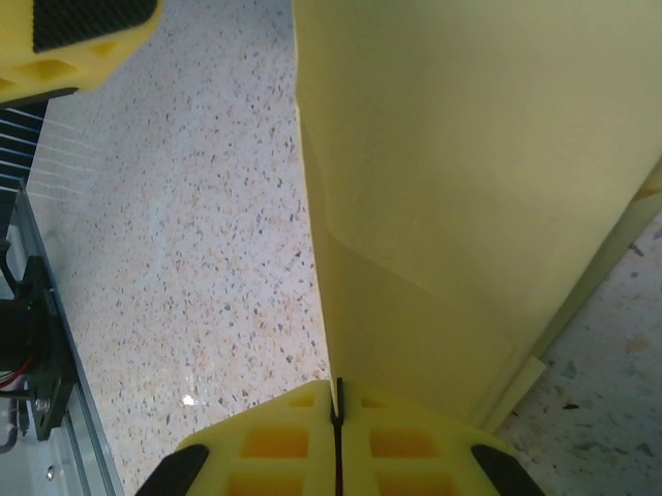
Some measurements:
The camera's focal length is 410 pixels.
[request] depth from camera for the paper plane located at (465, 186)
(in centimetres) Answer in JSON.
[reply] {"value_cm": 10.3}
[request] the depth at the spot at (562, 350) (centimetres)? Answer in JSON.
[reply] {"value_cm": 8.8}
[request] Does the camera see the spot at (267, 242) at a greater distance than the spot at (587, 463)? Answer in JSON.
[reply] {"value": true}
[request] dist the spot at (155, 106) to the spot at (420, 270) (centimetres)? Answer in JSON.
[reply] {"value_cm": 23.3}
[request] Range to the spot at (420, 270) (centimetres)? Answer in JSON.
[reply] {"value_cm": 11.1}
